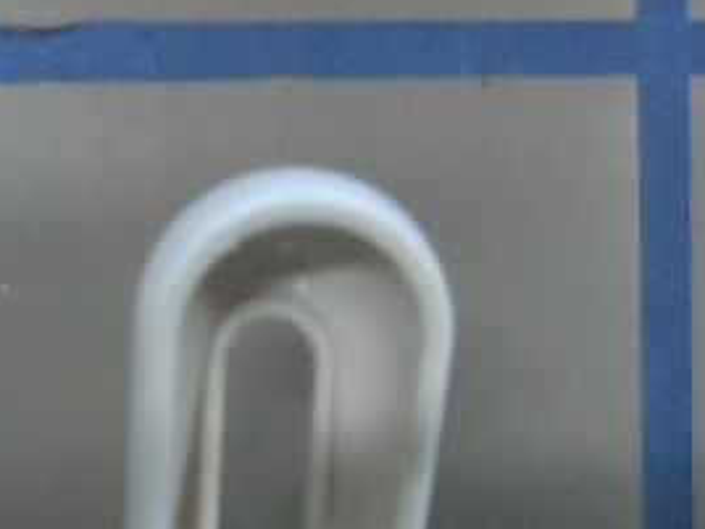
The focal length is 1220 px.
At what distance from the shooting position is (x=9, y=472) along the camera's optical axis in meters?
0.202

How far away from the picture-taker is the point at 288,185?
205mm

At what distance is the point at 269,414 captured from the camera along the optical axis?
0.695 ft

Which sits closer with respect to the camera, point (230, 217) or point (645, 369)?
point (230, 217)

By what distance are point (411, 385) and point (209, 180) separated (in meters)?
0.050

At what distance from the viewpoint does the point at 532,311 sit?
22.2 centimetres

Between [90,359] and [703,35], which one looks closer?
[90,359]

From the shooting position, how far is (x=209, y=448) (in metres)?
0.209

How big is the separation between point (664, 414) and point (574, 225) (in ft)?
0.125

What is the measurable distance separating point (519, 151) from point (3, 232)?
92 millimetres

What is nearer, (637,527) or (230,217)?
(230,217)

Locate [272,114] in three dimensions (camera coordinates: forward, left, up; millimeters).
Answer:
(216, 14, 26)

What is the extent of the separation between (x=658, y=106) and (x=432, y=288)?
0.055m

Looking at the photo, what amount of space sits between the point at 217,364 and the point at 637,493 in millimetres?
80

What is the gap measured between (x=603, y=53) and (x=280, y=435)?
0.089 meters

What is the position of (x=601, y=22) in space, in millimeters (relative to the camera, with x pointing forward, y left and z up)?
(227, -44, 42)

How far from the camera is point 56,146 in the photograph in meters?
0.208

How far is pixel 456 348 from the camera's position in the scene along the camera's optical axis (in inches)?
8.61

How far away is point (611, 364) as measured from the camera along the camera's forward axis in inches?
8.81

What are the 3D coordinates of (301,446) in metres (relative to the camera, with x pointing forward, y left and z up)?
(0.212, 0.009, -0.032)

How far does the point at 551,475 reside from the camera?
8.67 inches
